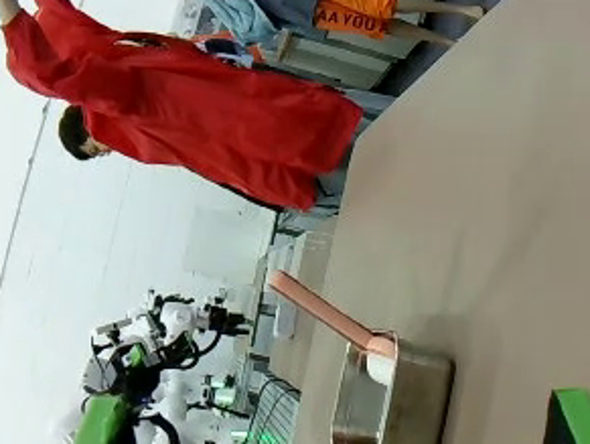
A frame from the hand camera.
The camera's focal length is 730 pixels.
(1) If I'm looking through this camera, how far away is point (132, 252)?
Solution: about 4.63 meters
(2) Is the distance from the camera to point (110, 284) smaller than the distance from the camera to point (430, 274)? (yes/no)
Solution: no
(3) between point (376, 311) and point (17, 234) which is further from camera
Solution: point (17, 234)
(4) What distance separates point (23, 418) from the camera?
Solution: about 4.40 meters
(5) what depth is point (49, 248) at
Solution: about 4.50 meters
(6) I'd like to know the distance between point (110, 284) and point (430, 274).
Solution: about 4.09 meters
